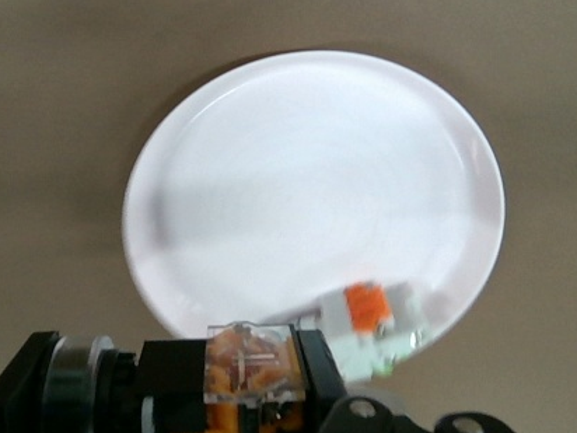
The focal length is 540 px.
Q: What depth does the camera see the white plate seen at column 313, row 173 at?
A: That's 272 mm.
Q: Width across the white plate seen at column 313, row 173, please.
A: I'd say 181 mm.
